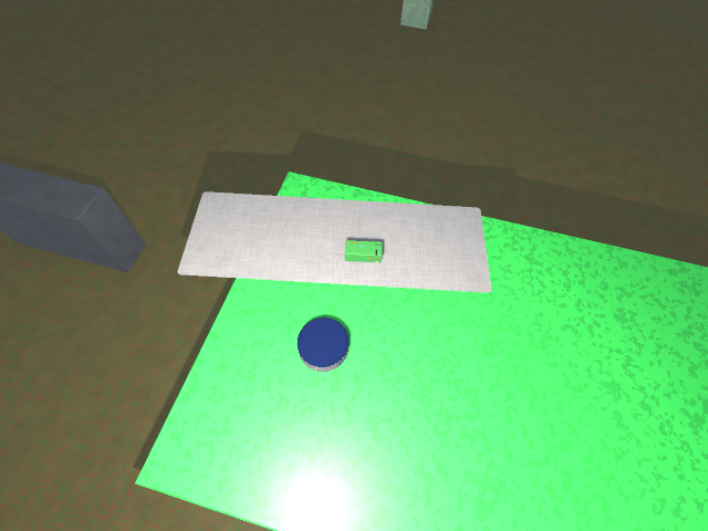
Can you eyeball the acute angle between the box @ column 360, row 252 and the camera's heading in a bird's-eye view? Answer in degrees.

90°

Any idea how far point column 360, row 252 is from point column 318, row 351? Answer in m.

0.205 meters

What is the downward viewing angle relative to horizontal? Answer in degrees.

59°

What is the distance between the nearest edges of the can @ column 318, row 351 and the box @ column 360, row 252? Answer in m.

0.133 meters

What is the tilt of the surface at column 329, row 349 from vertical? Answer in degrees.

90°

